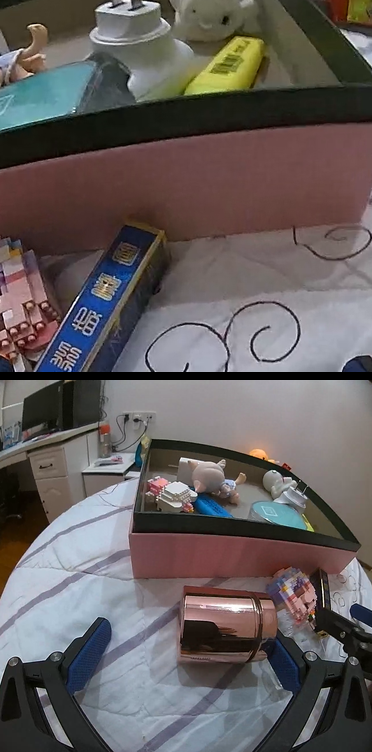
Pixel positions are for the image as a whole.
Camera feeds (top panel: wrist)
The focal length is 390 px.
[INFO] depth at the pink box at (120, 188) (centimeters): 13
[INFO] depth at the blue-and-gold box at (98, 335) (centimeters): 11
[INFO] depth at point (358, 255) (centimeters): 13
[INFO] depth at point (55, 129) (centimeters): 11
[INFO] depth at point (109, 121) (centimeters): 11
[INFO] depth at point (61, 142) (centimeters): 11
